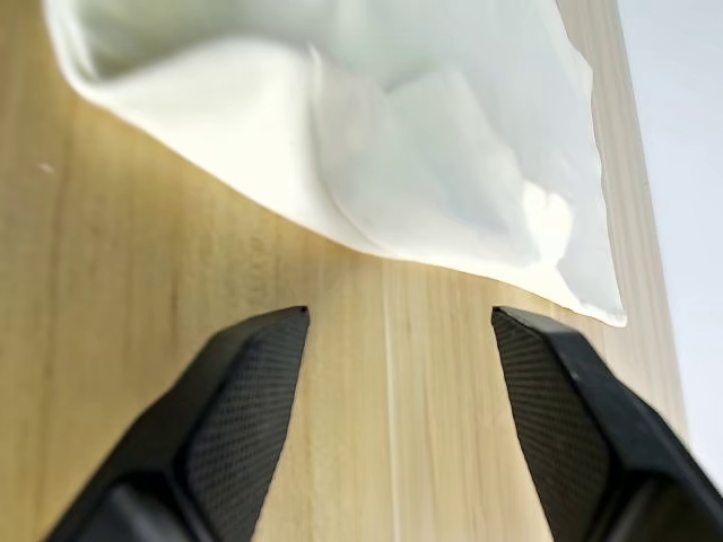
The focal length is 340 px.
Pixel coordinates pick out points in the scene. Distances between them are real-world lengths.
### I'd like to know the distance between the spot at pixel column 202, row 194 and the spot at pixel column 458, row 313.
About 129 mm

### I'd like to know the distance between the spot at pixel column 244, row 212 and the spot at pixel column 33, row 276.
About 52 mm

### I'd like to know the distance between the spot at pixel column 131, row 173 and the spot at pixel column 540, row 352.
About 108 mm

